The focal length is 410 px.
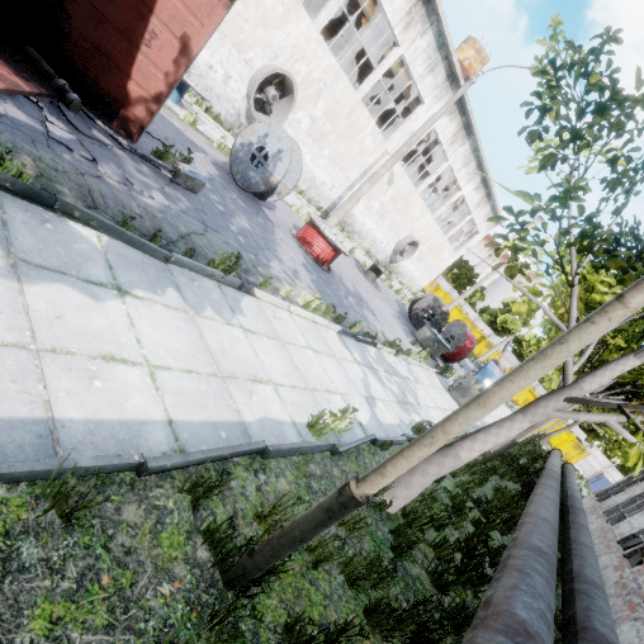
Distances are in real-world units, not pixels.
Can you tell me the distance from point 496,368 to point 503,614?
45.6ft

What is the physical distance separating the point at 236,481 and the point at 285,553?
3.83ft

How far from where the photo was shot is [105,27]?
650 centimetres

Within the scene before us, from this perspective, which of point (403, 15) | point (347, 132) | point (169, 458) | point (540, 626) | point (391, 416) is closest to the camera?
point (169, 458)

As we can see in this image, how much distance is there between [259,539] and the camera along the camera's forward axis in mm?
2898

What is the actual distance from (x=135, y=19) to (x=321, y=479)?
7.45 metres

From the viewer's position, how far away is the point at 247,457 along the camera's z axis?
3919 millimetres

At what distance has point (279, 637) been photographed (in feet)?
9.05

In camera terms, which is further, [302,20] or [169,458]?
[302,20]

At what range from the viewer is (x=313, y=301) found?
914cm

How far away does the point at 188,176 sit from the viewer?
8.11 m

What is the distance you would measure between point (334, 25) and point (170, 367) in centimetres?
3844

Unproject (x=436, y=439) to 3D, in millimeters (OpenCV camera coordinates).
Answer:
(585, 612, 2088)

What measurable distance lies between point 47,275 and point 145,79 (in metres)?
5.17

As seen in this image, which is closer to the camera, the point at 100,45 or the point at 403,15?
the point at 100,45

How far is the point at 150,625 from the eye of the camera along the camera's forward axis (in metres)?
2.15

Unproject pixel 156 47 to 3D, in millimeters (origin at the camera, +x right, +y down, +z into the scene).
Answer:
(-2740, -4470, 6895)

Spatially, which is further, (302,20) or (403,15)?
(403,15)

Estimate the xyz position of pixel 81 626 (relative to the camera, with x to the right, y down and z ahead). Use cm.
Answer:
(-125, 158, 190)

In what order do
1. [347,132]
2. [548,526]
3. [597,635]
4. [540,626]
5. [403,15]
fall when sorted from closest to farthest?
[540,626] → [597,635] → [548,526] → [403,15] → [347,132]

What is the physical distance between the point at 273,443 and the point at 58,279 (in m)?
2.69

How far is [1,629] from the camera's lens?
1.67 m

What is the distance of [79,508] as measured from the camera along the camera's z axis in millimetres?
2168
